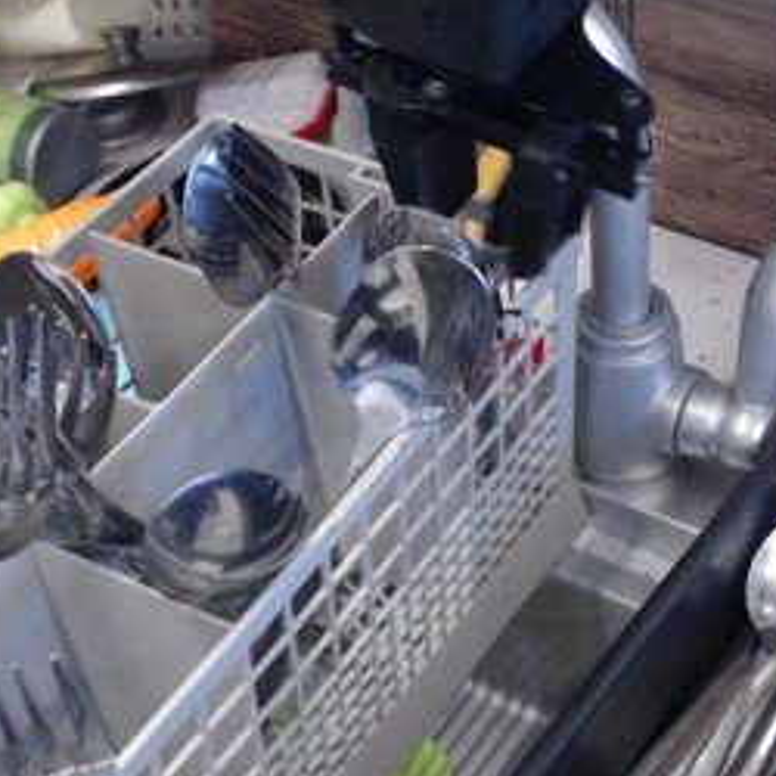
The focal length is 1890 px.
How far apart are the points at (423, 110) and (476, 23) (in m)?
0.050
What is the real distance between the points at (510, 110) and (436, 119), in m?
0.024
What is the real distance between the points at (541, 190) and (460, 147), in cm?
5.7
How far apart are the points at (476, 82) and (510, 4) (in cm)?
2.6
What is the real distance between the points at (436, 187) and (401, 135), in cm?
3.1
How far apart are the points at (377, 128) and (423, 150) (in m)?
0.015
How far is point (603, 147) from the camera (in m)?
0.504
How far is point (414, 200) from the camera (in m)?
0.542
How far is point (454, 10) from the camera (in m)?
0.480
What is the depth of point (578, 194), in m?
0.537
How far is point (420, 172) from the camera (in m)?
0.537
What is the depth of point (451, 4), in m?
0.478
